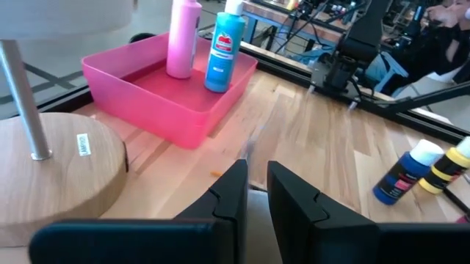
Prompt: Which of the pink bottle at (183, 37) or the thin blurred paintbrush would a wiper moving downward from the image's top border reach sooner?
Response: The pink bottle.

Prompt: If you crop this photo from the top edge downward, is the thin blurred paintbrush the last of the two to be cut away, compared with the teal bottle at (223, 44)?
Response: Yes.

